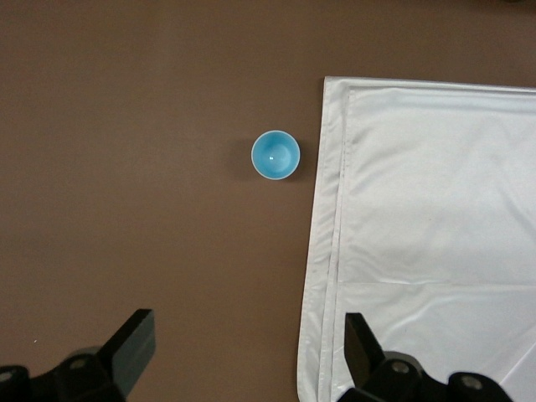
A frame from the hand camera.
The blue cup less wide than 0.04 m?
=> no
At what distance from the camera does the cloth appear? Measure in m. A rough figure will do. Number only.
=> 0.59
